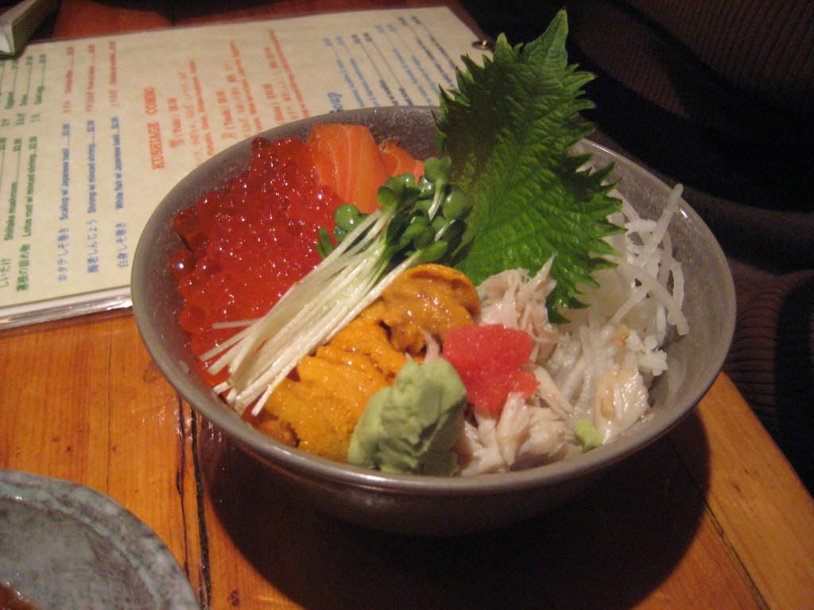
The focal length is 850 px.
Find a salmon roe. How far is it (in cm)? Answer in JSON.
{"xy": [250, 240], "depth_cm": 25.1}
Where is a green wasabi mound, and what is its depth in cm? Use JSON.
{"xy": [412, 422], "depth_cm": 19.4}
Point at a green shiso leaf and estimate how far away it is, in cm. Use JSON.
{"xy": [529, 167], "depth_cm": 26.3}
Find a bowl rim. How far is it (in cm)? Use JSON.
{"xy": [412, 480], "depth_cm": 18.8}
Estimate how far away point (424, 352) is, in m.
0.236
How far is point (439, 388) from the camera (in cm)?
19.5
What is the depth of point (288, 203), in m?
0.267
